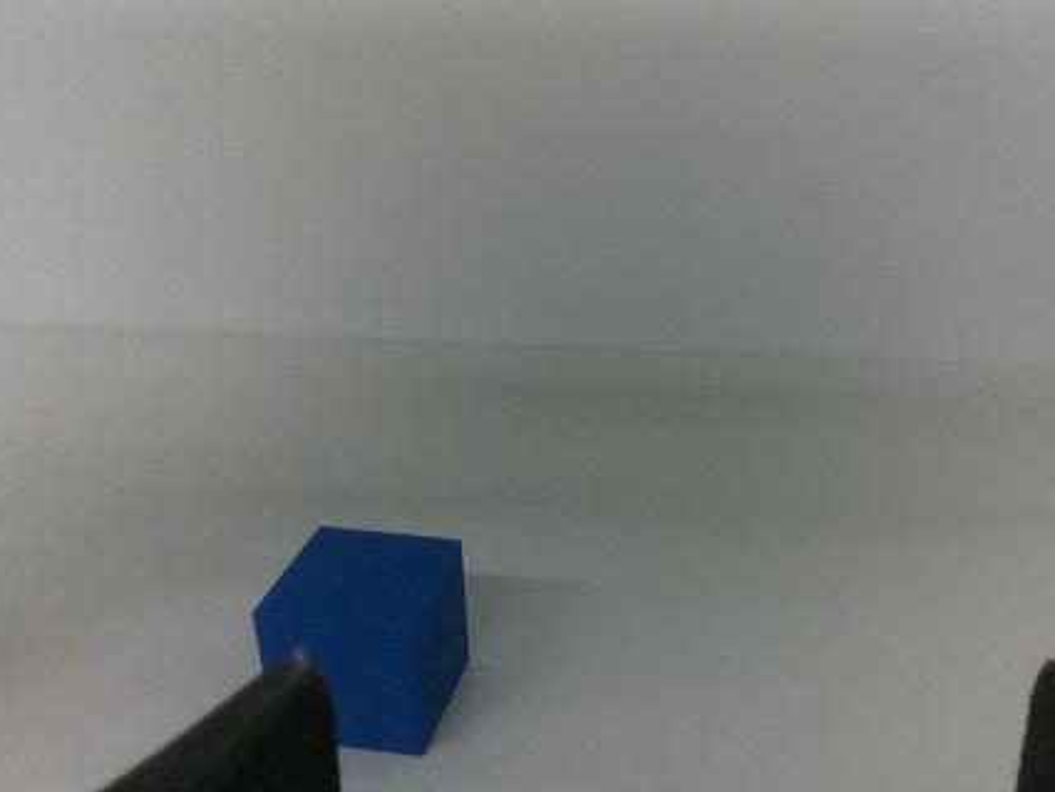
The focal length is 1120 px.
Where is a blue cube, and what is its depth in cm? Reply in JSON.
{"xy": [363, 604], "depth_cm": 34.6}
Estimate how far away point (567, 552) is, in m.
0.464
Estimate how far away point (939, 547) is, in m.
0.472
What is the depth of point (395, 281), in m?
0.636
